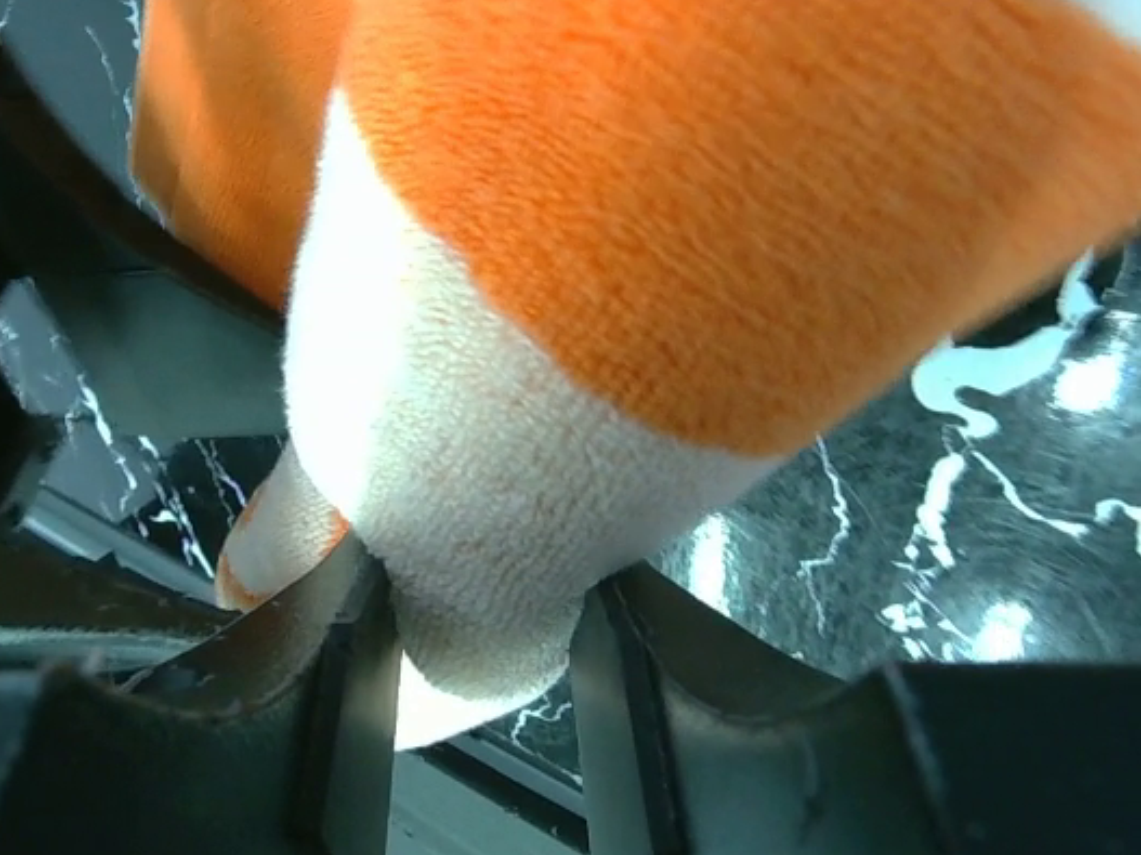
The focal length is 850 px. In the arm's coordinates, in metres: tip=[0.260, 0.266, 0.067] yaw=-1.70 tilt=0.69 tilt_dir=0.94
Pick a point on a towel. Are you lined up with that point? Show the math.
Towel: pixel (609, 178)
Spot straight below the gripper: (638, 384)
Offset right in the image ~ 0.029 m (measured in the arm's xy plane; from this camera angle, the point appears left of the landing spot)
Offset up in the image ~ 0.070 m
Image right, in the arm's axes = (cos(yaw), sin(yaw)) = (cos(-1.70), sin(-1.70)) = (-0.129, -0.992)
Image up, in the arm's axes = (-sin(yaw), cos(yaw)) = (0.992, -0.129)
Move = offset right * image right + offset up * image up = 0.029 * (-0.129, -0.992) + 0.070 * (0.992, -0.129) = (0.066, -0.038) m
New position = tip + move = (0.260, 0.266) + (0.066, -0.038) = (0.326, 0.228) m
Length of the move = sqrt(0.066**2 + (-0.038)**2) = 0.076 m
Lined up (within 0.02 m)? 0.076 >= 0.02, so no
